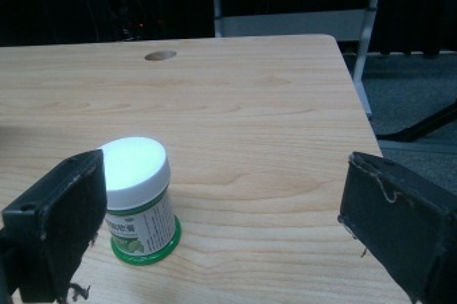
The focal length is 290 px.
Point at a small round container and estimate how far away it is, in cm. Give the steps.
Location: (141, 221)
Endpoints: (127, 137), (150, 263)
Span in the image = √((150 − 127)² + (263 − 137)²) = 128 px
True span ≈ 6.5 cm
Distance = focal length × true span / span in the image = 290 × 6.5 / 128 = 14.7 cm
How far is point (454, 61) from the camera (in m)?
1.94
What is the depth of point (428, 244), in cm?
6.2
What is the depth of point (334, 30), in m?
1.45
